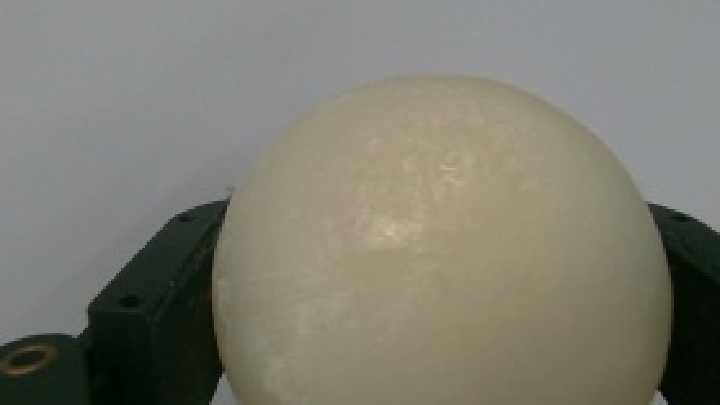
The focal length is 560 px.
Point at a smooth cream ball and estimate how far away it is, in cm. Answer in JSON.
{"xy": [445, 279], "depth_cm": 6.9}
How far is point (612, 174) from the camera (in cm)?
7.9
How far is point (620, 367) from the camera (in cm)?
7.0
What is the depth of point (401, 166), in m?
0.075
